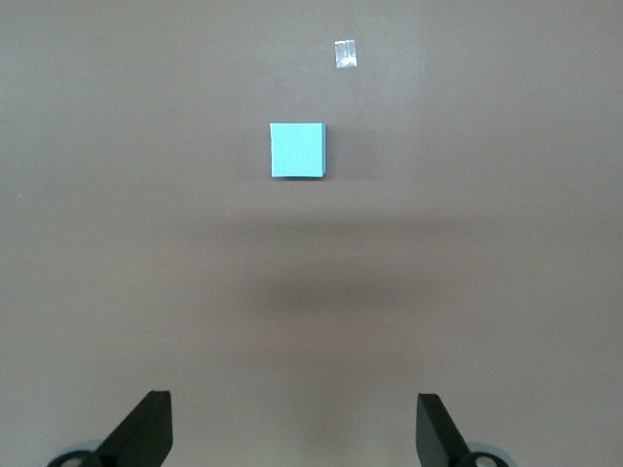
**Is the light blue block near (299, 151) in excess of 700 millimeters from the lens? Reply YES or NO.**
NO

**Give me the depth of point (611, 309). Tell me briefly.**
Roughly 550 millimeters.

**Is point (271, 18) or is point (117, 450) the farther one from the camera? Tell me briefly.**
Point (271, 18) is the farther one.

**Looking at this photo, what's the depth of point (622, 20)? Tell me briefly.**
It's about 470 millimeters away.

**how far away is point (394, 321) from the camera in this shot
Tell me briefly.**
Somewhere near 581 millimeters.

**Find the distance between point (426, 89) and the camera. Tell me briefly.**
Point (426, 89) sits about 507 millimeters away.

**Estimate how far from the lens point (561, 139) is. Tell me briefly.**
Maybe 506 millimeters.

